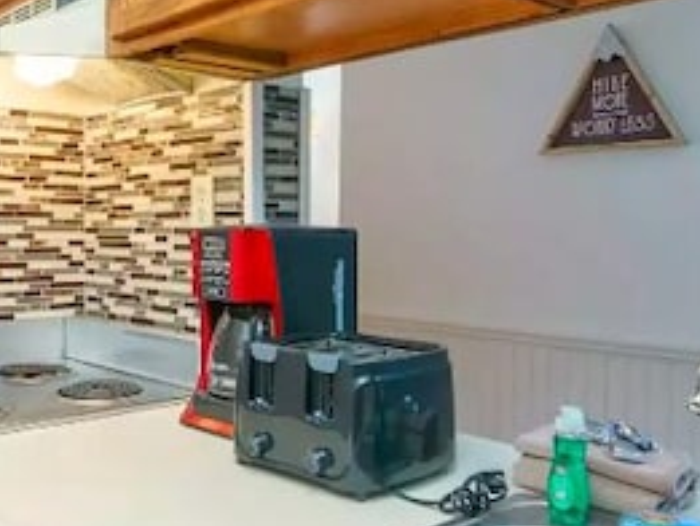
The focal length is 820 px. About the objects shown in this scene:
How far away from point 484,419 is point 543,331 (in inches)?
14.5

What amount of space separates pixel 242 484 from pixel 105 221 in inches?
38.8

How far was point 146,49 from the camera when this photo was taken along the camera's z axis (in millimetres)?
1292

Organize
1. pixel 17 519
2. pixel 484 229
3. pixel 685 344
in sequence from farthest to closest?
1. pixel 484 229
2. pixel 685 344
3. pixel 17 519

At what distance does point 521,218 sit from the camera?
2813mm

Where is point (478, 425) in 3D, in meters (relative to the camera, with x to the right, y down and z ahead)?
(0.43, 0.55, 2.85)

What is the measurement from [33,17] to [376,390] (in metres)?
0.85

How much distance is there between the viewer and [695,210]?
2419mm

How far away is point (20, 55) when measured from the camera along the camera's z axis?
1.27 m

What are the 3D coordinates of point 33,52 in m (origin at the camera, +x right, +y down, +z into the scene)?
(-0.50, -0.33, 1.25)

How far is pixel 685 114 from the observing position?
243cm

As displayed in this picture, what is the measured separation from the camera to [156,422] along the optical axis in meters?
1.34

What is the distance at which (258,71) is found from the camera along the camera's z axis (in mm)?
1480

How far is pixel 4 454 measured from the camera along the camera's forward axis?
3.71 feet

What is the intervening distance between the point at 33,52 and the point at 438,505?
2.95ft

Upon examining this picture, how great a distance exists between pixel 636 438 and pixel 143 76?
1.04m

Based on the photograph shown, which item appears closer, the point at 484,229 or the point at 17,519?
the point at 17,519

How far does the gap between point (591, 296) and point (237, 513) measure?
1.92 metres

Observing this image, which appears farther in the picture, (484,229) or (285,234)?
(484,229)

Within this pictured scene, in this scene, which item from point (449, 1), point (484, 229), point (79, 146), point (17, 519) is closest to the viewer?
point (17, 519)

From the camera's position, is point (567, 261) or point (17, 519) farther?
point (567, 261)

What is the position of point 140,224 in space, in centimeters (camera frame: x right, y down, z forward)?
(-45, -8, 174)

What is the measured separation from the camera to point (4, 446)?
1168 millimetres
